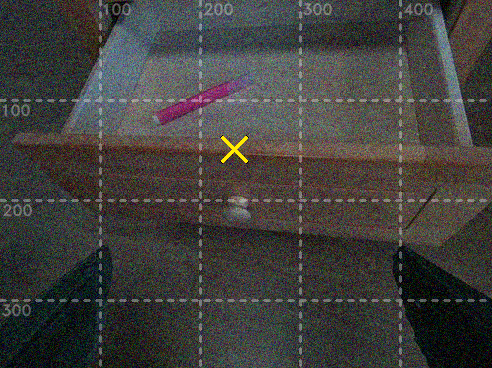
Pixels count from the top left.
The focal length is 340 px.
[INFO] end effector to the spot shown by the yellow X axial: 140 mm
